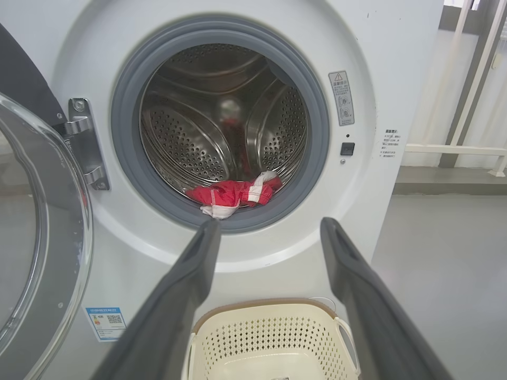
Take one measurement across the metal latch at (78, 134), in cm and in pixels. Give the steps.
Physical size ≈ 13.0 cm
Edges: (70, 98), (92, 187)
Size in the image = sqrt((92 - 70)^2 + (187 - 98)^2) = 92 px
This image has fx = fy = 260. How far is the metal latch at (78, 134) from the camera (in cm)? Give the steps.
Distance from the camera = focal length * physical size / size in the image = 260 * 13.0 / 92 = 36.7 cm
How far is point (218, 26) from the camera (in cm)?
32.8
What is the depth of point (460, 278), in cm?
78.8
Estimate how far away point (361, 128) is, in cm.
41.5
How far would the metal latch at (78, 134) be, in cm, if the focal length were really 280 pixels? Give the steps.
Distance from the camera = focal length * physical size / size in the image = 280 * 13.0 / 92 = 39.6 cm
